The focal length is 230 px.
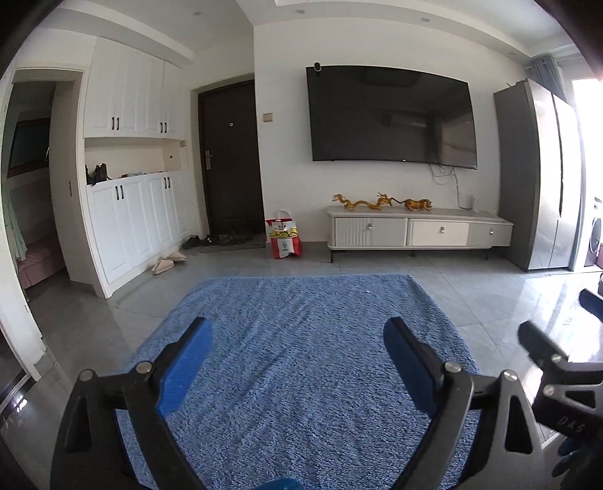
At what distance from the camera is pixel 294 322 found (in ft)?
1.418

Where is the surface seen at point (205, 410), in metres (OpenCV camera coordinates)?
(-0.126, 0.213, 0.245)

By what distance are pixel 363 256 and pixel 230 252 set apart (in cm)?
129.7

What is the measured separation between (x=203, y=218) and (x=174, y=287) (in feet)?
4.481

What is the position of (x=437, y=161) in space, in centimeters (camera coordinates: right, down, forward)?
(122.4, -81.5, 165.8)

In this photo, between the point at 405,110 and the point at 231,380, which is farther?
the point at 405,110

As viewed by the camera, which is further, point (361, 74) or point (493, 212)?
point (493, 212)

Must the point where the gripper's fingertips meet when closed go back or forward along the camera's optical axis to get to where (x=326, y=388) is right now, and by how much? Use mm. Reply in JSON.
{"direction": "forward", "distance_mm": 151}

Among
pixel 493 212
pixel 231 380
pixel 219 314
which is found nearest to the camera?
pixel 231 380

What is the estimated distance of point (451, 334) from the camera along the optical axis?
0.330 m

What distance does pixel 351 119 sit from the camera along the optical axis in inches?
64.95

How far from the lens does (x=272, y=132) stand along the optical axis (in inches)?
72.95

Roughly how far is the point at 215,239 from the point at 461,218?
2.556m

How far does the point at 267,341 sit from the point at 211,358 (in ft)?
0.340

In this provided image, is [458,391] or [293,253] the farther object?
[293,253]

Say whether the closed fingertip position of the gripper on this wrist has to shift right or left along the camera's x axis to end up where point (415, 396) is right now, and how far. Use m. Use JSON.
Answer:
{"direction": "right", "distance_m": 0.045}

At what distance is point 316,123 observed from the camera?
1699 mm

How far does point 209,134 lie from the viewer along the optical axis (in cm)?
251.8

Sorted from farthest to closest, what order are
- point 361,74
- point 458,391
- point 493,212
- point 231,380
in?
1. point 493,212
2. point 361,74
3. point 231,380
4. point 458,391

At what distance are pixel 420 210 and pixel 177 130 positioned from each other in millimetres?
2772

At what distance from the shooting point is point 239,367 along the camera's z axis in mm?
327

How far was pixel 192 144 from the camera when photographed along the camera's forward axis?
2.441 metres

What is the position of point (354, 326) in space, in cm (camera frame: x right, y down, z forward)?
(10.3, 13.4, 40.6)

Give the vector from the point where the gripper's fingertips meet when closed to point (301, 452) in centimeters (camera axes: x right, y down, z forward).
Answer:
(0.4, 18.9, 6.0)

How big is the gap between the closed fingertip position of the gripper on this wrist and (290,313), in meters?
0.342

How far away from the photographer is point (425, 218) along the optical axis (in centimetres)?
161.8

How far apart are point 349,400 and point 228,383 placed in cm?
17.4
